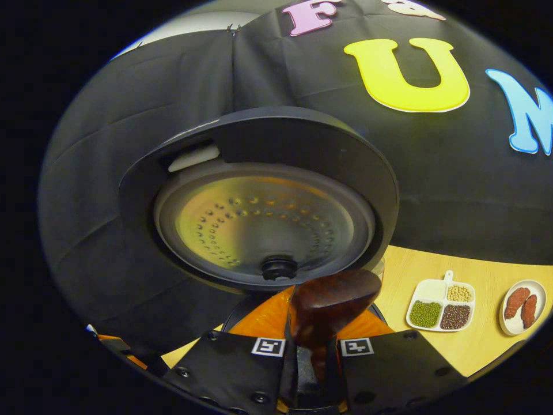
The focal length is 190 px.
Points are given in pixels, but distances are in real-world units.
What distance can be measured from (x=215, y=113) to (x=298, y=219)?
819 millimetres

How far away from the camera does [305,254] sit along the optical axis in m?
0.173

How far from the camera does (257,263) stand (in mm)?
189

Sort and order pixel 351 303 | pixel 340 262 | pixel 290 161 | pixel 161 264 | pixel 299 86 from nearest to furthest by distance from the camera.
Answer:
pixel 351 303 < pixel 290 161 < pixel 340 262 < pixel 299 86 < pixel 161 264

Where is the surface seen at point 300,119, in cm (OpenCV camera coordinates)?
(0.8, -4.2, 6.8)

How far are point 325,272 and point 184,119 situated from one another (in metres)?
0.975

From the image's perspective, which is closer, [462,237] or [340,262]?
[340,262]

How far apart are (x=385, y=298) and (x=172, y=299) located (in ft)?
3.395

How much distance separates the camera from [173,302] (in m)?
0.793

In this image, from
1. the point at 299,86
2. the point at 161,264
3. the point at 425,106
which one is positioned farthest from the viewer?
the point at 161,264

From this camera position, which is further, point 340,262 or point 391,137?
point 391,137

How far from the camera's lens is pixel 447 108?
223mm

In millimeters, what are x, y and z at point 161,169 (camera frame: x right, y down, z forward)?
(-68, -24, 89)

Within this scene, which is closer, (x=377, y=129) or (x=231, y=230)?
(x=231, y=230)

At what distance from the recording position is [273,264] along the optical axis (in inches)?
7.03

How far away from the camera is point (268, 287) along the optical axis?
210mm

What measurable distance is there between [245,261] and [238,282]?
0.050 m

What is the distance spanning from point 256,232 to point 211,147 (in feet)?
0.289

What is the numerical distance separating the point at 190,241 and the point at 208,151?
0.364 ft

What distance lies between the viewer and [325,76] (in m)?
0.400

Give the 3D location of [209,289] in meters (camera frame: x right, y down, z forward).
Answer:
(-0.398, 0.508, 0.900)

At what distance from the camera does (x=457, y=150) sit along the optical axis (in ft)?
0.843

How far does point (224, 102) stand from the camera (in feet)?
2.198
